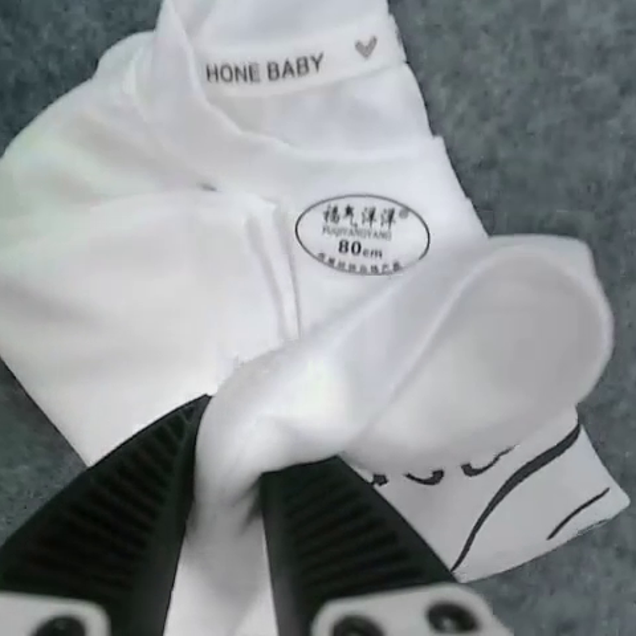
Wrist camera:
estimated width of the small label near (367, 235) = 19 mm
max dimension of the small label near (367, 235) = 31 mm
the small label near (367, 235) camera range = 141 mm
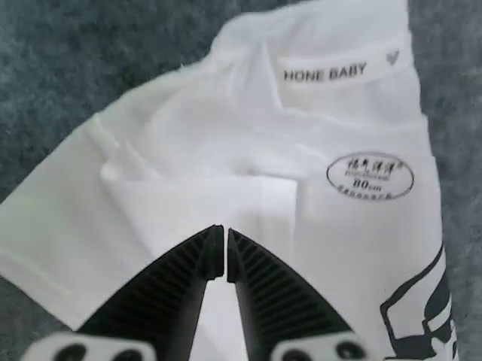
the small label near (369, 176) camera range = 147 mm
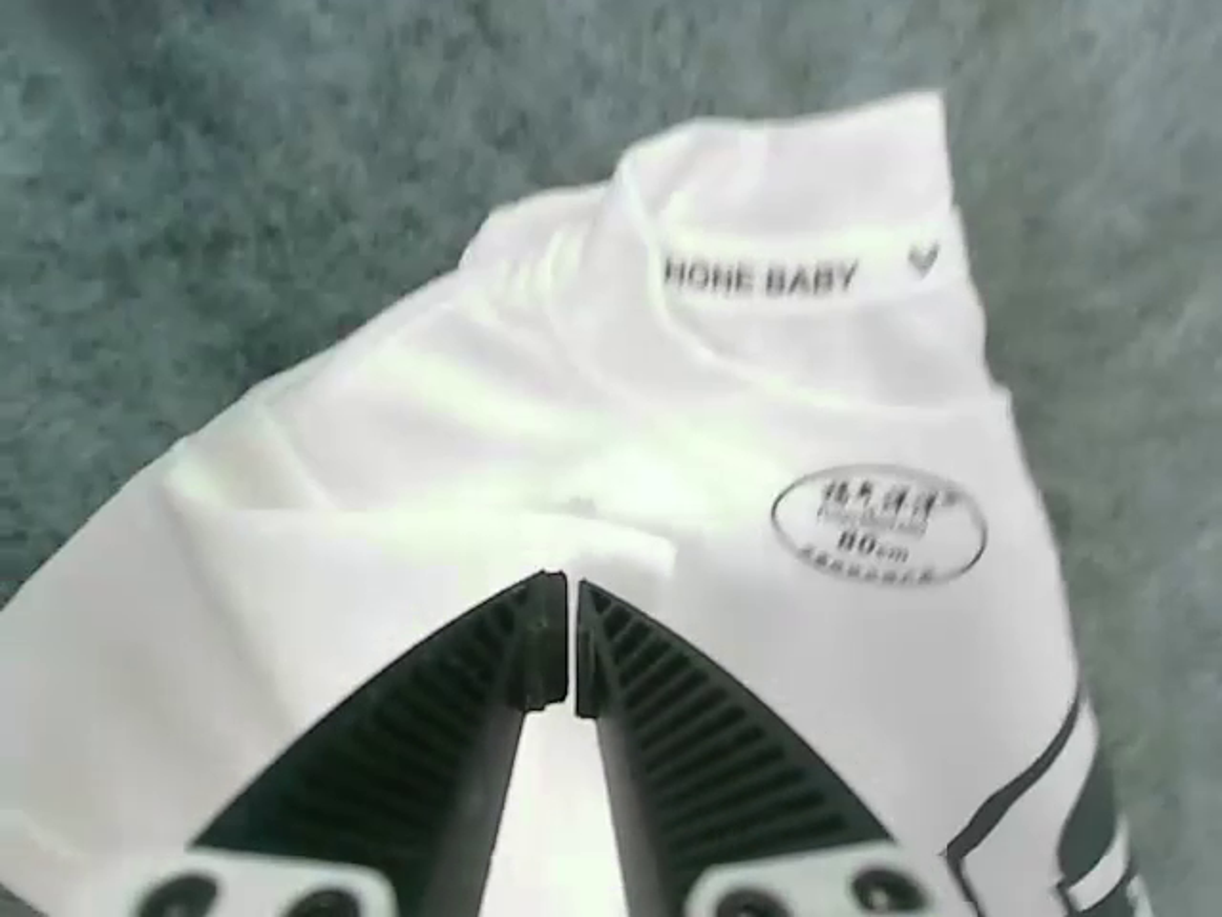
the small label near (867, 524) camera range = 145 mm
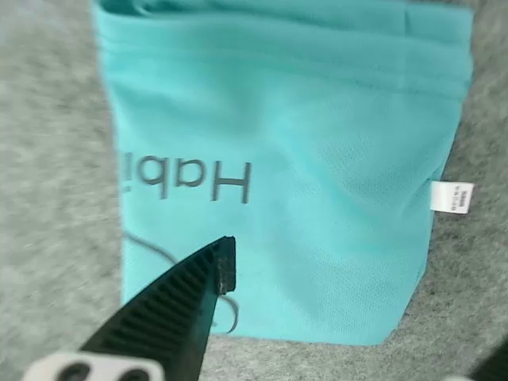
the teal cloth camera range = 160 mm
